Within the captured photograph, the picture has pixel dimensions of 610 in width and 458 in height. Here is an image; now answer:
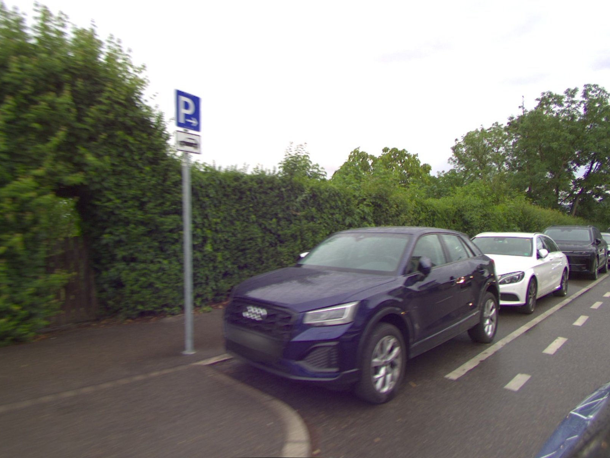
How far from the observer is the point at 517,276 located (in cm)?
704

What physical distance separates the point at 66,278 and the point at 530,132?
39.9 metres

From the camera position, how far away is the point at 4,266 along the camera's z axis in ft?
13.3

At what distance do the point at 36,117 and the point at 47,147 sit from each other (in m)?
0.36

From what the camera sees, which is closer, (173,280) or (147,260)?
(147,260)

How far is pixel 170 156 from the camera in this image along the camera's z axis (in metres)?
5.77

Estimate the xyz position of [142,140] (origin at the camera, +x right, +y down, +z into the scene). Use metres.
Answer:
(-2.44, -1.28, 5.50)

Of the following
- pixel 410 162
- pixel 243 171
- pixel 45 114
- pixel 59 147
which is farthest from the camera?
pixel 410 162

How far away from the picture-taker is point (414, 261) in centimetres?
398

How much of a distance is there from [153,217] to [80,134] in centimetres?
149

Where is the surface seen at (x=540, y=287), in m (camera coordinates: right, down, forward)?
(4.31, 1.03, 7.31)

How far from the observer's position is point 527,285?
692 centimetres

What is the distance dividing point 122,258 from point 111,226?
1.75ft

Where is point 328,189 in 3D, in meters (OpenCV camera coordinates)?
(0.53, -0.90, 8.92)

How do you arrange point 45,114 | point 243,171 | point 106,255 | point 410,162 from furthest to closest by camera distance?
point 410,162
point 243,171
point 106,255
point 45,114

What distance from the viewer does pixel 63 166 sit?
4.65 meters

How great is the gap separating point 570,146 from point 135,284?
3556 centimetres

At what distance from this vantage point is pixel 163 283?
567 centimetres

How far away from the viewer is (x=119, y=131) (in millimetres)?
5125

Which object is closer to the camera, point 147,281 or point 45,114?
point 45,114

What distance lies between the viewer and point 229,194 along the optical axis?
6.85 m

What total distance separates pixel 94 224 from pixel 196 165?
6.09 ft
